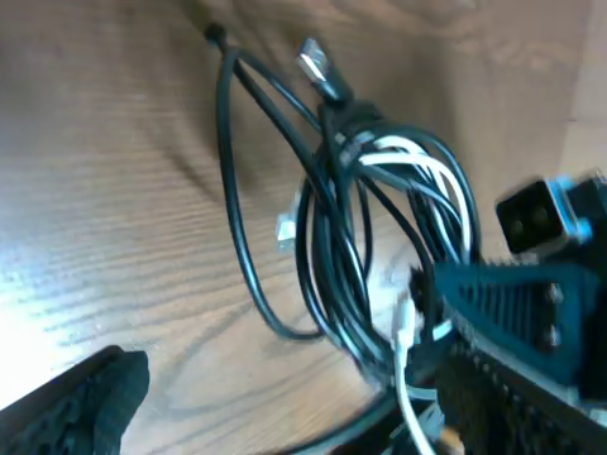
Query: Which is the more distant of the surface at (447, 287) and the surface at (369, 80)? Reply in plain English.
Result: The surface at (369, 80) is the farther one.
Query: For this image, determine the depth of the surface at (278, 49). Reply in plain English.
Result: It's 24.3 cm away.
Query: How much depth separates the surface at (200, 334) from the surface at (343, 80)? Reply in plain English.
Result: Roughly 3.8 cm.
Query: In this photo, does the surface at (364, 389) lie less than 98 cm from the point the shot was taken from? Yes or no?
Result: yes
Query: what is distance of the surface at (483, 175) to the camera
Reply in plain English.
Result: I'd estimate 51.9 cm.
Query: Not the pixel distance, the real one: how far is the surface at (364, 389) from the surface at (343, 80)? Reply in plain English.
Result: 29.8 cm
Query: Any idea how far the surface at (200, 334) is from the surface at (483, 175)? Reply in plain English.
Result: Close to 41.8 cm.
